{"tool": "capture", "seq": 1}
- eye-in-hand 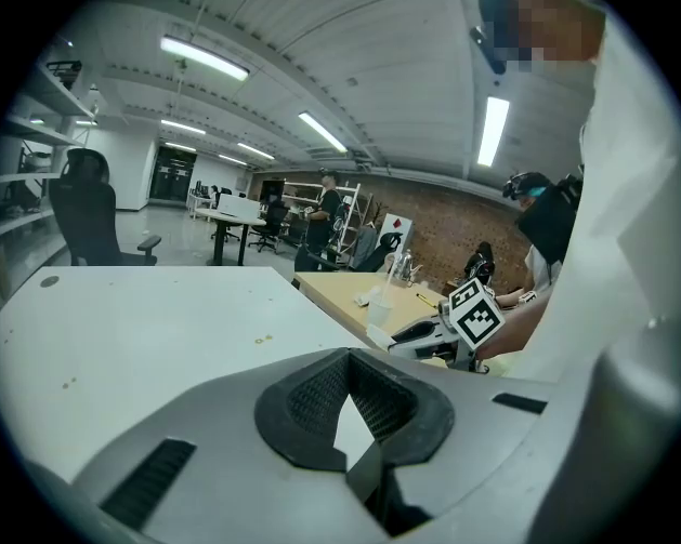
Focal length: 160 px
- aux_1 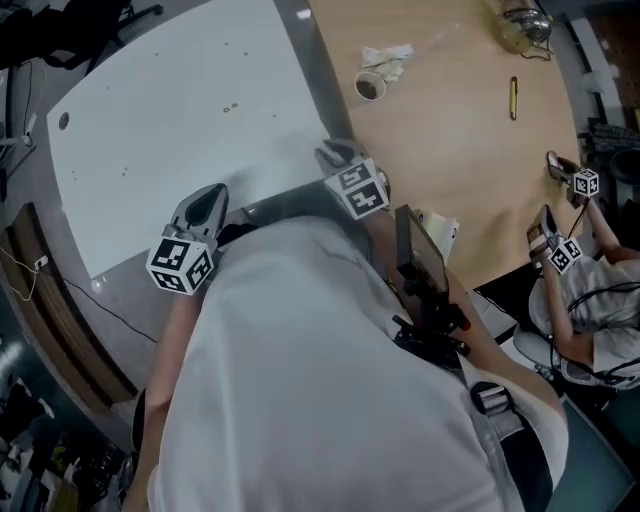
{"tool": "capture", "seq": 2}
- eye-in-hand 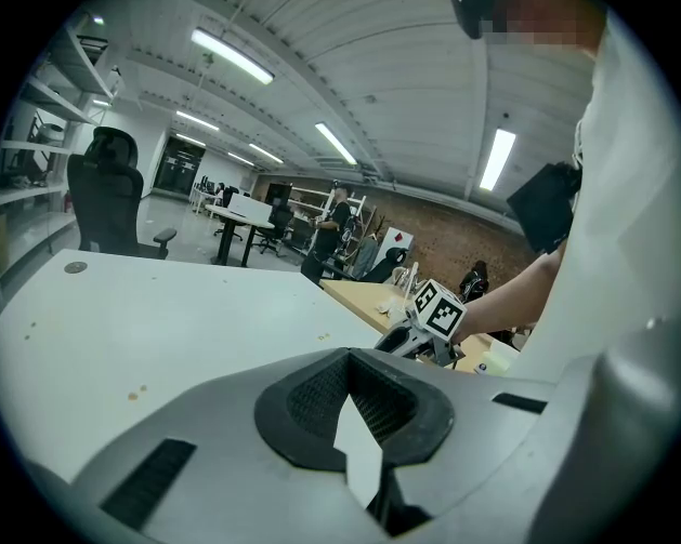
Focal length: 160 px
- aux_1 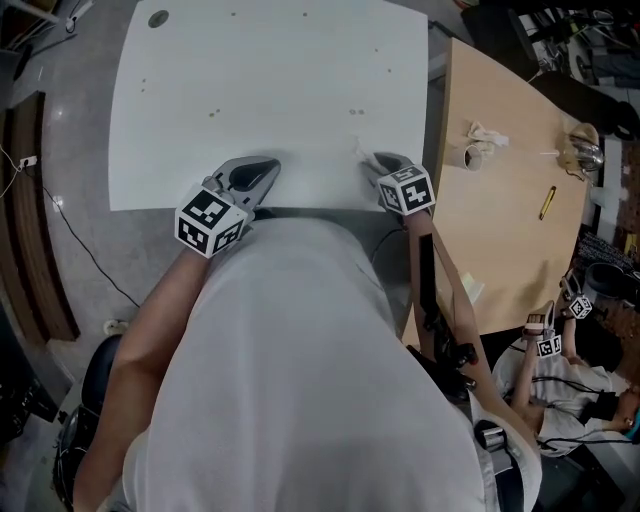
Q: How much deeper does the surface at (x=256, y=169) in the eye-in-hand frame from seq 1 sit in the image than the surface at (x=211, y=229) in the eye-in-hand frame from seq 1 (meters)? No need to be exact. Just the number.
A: 1.2
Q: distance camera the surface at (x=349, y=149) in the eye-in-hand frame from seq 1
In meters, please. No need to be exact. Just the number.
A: 3.3
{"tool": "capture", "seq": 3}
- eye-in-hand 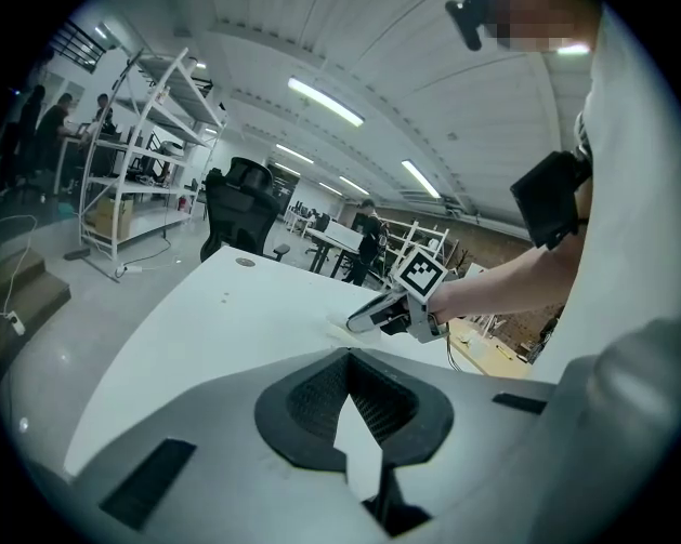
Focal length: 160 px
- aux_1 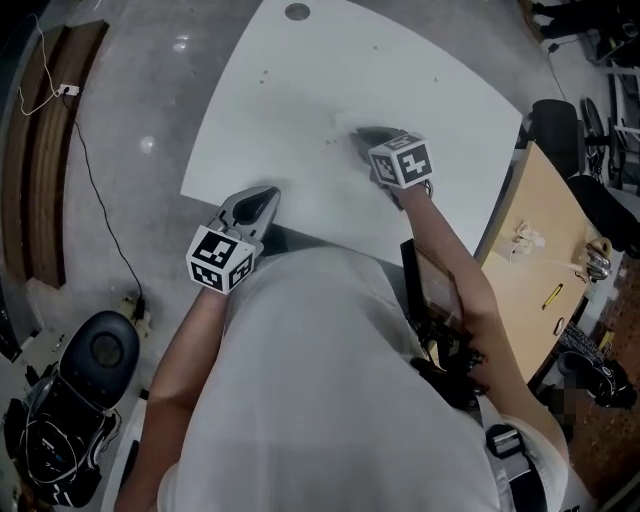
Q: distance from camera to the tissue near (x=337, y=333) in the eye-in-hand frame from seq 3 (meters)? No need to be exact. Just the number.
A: 0.3
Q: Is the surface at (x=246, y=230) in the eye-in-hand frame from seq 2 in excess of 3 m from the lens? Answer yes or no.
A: yes
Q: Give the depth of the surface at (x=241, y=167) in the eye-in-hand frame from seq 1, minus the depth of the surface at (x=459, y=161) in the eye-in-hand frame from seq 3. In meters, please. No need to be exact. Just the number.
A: 2.5
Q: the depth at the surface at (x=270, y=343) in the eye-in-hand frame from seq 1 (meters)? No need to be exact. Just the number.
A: 0.3
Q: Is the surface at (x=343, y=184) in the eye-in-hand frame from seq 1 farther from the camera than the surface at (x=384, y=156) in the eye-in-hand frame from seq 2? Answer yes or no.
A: yes
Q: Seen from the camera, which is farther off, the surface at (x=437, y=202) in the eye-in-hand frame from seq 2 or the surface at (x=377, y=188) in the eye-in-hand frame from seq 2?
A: surface at (x=377, y=188) in the eye-in-hand frame from seq 2
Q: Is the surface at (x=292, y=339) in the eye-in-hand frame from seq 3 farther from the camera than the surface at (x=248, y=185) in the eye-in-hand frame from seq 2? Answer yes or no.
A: no
